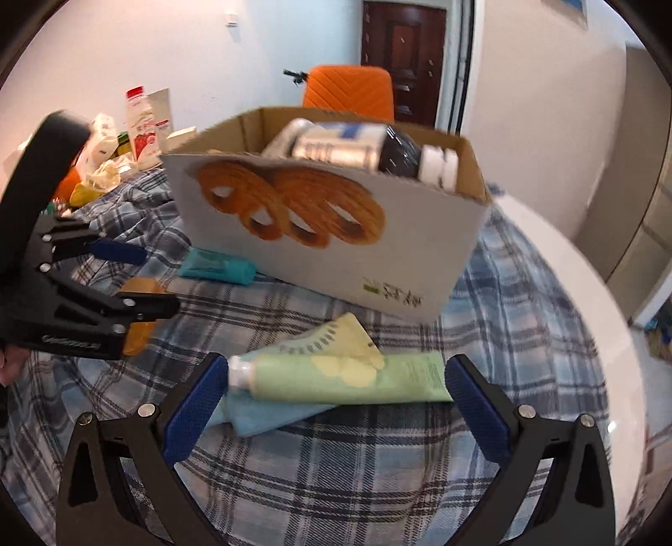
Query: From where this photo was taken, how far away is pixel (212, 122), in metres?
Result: Maybe 1.022m.
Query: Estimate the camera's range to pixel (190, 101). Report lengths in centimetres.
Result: 83.0cm, roughly.
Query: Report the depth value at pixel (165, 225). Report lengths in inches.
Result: I'd estimate 8.4in.
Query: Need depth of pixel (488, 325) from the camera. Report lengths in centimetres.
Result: Looks like 15.1cm.
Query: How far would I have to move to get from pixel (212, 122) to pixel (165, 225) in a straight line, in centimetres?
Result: Estimated: 119.1cm.
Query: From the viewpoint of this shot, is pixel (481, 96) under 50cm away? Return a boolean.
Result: False
